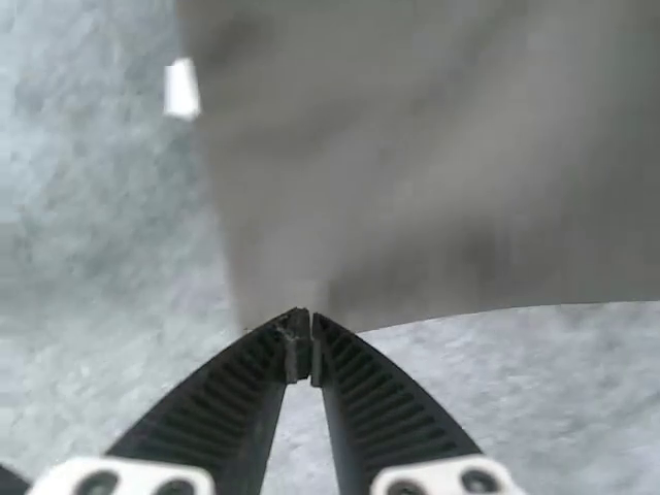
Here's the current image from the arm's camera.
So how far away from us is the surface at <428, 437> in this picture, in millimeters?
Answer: 85 millimeters
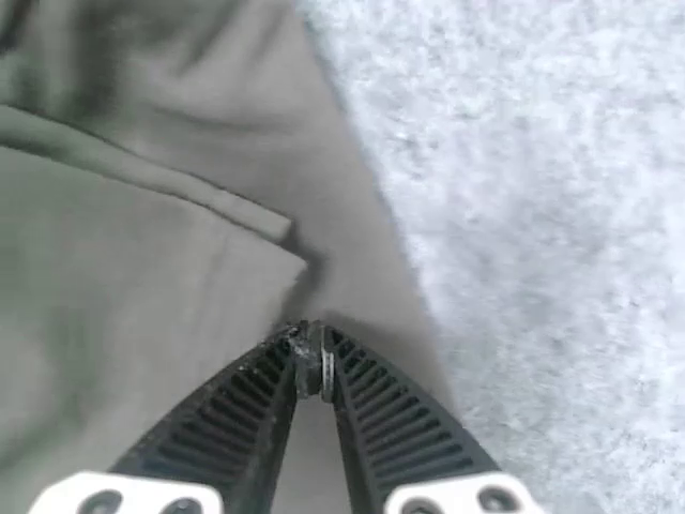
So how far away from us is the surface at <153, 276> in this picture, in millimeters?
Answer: 128 millimeters
